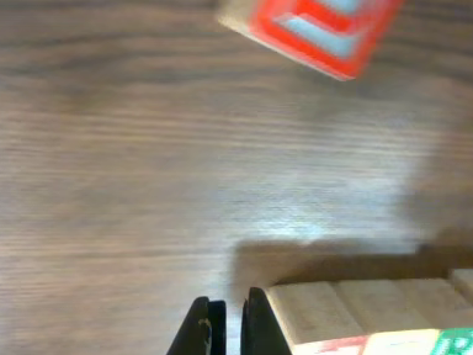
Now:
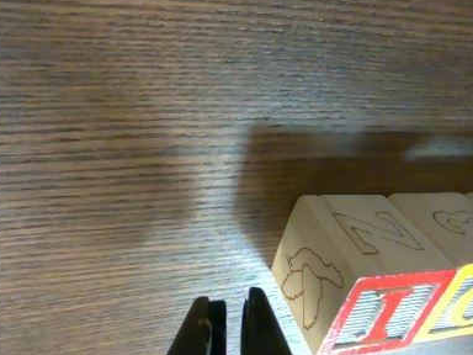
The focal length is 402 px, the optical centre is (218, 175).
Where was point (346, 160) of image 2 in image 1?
[307, 260]
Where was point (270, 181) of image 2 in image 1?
[252, 275]
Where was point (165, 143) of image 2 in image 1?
[179, 251]
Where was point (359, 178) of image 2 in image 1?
[318, 272]
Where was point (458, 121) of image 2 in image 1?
[389, 232]
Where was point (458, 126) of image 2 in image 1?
[390, 235]
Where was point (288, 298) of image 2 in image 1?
out of view
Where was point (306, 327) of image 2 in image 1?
out of view
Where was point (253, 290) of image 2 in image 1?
on the gripper
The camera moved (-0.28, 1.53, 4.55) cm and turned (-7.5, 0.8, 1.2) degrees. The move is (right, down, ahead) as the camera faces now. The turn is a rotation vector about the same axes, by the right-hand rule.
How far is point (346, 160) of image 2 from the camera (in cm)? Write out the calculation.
In image 1: (307, 260)
Lens distortion: small
Corrected for the turn = (307, 260) rotated by (7.5, -0.8, -1.2) degrees = (301, 204)
Parallax in x = 301 - 346 = -45 px
Pixels from centre = 301 - 218 = 83 px
Depth = (focal length · move right - pixels from centre · move ahead) / parallax = (402 · (-0.28) - 83 · 4.55) / (-45) = (-112.56 - 377.65) / (-45) = -490.21 / (-45) = 10.9 cm
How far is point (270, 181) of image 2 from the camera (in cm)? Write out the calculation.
In image 1: (252, 275)
Lens distortion: small
Corrected for the turn = (252, 275) rotated by (7.5, -0.8, -1.2) degrees = (247, 220)
Parallax in y = 220 - 181 = 39 px
Pixels from centre = 220 - 175 = 45 px
Depth = (focal length · move down - pixels from centre · move ahead) / parallax = (402 · 1.53 - 45 · 4.55) / 39 = (615.06 - 204.75) / 39 = 410.31 / 39 = 10.5 cm
